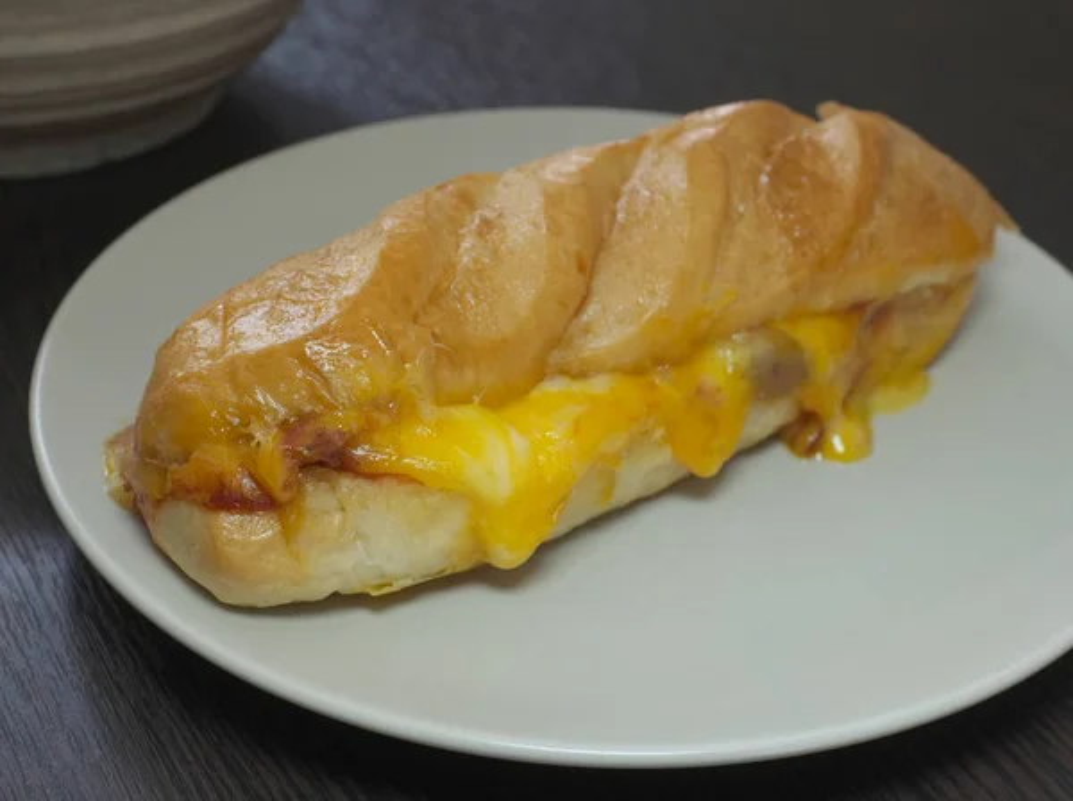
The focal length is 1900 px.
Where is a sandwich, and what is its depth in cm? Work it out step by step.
Position in the image: (555, 351)
Endpoints: (118, 501), (991, 201)
Size in pixels = √((991 − 118)² + (501 − 201)²) = 923 px
Physical size ≈ 18.0 cm
Depth = focal length × physical size / size in pixels = 1900 × 18.0 / 923 = 37.1 cm
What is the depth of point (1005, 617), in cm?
35.4
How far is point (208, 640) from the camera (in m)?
0.331
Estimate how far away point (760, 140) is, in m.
0.409
